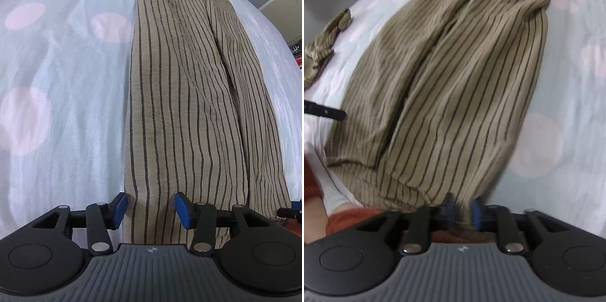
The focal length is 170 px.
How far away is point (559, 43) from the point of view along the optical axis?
0.188 m

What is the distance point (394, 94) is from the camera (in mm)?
210

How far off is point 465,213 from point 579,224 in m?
0.123

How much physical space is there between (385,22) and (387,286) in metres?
0.491

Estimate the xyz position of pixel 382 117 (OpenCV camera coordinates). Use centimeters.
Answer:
(-9.6, -4.3, 21.3)

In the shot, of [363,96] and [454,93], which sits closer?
[454,93]

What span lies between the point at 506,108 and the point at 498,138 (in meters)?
0.034

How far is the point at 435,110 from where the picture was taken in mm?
202

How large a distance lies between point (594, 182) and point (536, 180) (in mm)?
70

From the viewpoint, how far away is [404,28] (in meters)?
0.253

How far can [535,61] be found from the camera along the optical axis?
18.1cm

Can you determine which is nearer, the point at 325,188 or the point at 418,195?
the point at 418,195

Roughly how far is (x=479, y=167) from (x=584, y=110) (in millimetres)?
144

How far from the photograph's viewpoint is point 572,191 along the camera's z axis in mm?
147

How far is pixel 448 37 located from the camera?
0.214m

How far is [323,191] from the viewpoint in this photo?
242mm

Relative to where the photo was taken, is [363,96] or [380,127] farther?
[363,96]

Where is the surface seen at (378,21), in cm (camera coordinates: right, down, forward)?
(-21.4, -35.1, 34.0)

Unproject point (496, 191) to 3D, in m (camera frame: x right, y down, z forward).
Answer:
(0.042, 0.041, 0.172)

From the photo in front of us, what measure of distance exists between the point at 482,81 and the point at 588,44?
19.8cm

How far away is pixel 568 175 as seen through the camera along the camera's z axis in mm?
153
